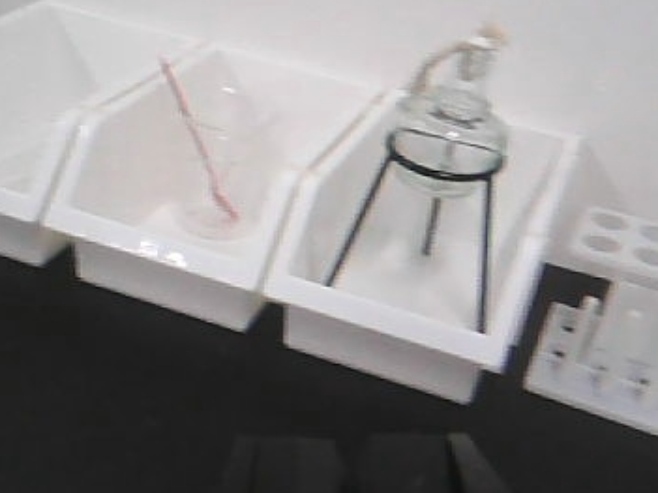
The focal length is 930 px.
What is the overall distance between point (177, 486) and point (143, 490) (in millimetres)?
18

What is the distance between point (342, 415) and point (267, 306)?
115 mm

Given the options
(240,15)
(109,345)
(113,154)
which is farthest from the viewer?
(240,15)

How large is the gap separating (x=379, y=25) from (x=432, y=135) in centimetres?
16.6

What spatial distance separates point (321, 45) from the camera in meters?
0.750

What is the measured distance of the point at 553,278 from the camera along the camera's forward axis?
2.464 ft

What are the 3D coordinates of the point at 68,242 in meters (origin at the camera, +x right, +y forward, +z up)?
(-0.190, 0.683, 0.002)

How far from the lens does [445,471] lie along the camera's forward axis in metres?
0.105

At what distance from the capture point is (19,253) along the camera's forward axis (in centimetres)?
66.6

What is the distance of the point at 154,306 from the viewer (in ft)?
2.109

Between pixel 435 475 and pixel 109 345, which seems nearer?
pixel 435 475

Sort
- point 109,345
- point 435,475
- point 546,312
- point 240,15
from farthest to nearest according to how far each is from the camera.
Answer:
1. point 240,15
2. point 546,312
3. point 109,345
4. point 435,475

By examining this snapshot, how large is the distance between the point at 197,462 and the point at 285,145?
0.301 metres

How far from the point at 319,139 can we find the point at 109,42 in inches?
8.31

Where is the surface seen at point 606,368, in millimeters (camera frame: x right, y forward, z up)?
(187, 620, -83)

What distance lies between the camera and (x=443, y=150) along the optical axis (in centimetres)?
59.4

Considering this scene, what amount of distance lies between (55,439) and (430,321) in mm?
226

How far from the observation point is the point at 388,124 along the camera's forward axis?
702 millimetres

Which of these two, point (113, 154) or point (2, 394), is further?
point (113, 154)

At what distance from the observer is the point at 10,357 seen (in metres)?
0.581

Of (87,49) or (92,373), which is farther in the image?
(87,49)

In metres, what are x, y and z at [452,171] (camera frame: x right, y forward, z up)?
(0.080, 0.595, 0.048)

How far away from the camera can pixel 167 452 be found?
52.7cm
